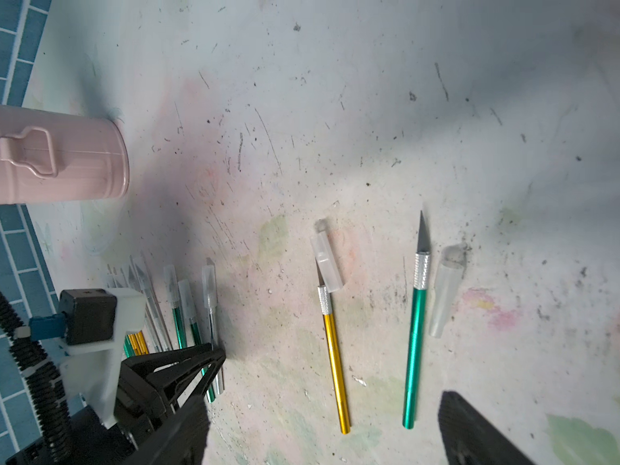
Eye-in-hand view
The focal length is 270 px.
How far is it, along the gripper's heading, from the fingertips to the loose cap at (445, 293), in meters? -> 0.063 m
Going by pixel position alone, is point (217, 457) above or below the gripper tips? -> below
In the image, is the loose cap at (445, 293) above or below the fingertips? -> above
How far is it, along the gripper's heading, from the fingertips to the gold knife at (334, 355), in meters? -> 0.091 m
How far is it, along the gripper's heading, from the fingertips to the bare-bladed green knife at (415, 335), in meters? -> 0.068 m
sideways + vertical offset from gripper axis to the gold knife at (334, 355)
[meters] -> right by 0.012 m and down by 0.073 m
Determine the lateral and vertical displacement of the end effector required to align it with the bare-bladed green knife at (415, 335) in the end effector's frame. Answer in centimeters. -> right by 6.0 cm and down by 3.2 cm
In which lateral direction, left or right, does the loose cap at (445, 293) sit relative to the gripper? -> right
